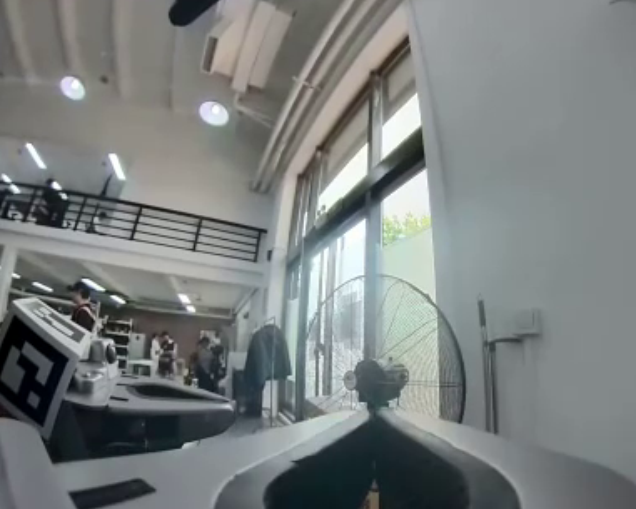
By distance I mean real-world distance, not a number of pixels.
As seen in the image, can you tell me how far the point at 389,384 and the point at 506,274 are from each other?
59.0 cm

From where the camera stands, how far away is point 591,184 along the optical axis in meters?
0.498

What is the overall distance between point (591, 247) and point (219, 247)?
226.50 inches

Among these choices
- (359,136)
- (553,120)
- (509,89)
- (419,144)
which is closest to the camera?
(553,120)

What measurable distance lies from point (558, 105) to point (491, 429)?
47.71 inches

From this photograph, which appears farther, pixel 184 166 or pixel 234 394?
pixel 184 166

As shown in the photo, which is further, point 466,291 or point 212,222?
point 212,222

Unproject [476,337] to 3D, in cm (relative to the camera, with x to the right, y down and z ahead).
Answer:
(57.8, 30.4, 77.7)

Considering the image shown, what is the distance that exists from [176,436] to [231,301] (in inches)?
228.40

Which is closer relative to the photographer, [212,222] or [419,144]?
[419,144]

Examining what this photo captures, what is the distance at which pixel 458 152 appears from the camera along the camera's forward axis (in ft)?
3.600

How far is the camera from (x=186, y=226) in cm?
531.8

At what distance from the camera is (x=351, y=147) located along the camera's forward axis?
3383mm

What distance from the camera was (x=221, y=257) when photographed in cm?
532.1

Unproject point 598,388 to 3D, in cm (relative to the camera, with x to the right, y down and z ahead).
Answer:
(73.1, 34.4, 35.4)

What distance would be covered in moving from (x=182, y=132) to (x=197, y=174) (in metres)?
1.134

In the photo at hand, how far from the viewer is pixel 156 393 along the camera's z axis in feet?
0.686

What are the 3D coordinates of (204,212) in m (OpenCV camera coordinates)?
(-2.472, -0.922, 5.489)

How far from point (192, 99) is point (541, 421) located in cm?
679.1

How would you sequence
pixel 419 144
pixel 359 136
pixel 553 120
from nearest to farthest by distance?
1. pixel 553 120
2. pixel 419 144
3. pixel 359 136

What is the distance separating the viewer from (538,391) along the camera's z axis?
20.19 inches

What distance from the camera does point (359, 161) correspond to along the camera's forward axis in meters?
2.982

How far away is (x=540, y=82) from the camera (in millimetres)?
706
